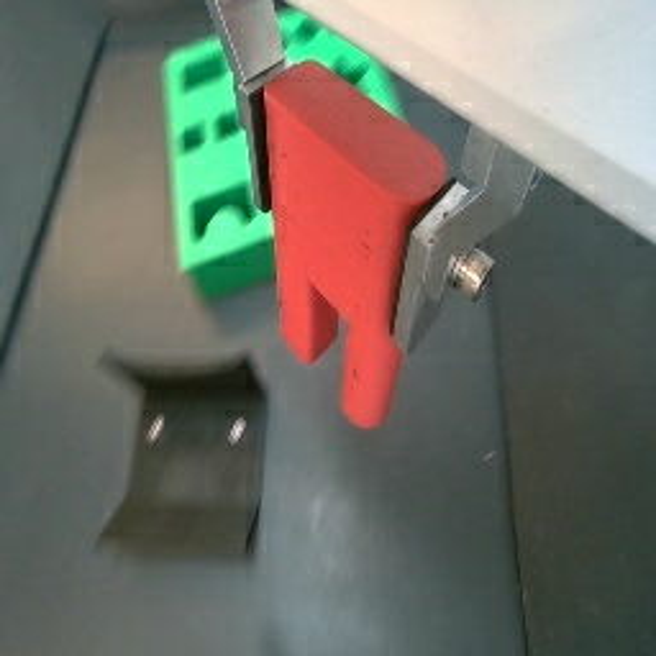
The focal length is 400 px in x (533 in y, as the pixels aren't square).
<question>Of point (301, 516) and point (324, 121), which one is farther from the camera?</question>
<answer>Of point (324, 121) and point (301, 516), the one sitting further away is point (301, 516).</answer>
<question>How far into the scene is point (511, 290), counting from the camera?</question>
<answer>Measured from the camera, point (511, 290) is 0.354 m away.</answer>
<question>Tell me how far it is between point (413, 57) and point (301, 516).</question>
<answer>The segment joining point (413, 57) and point (301, 516) has a length of 0.300 m.</answer>
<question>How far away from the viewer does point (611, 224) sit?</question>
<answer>Relative to the camera, point (611, 224) sits at a depth of 0.295 m.</answer>
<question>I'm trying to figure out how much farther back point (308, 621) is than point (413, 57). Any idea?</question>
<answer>Along the optical axis, point (308, 621) is offset behind point (413, 57) by 0.227 m.</answer>
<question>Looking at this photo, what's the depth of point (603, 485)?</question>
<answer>Point (603, 485) lies at roughly 0.263 m from the camera.</answer>
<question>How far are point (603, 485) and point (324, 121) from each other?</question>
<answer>The vector from point (603, 485) to point (324, 121) has a length of 0.267 m.</answer>
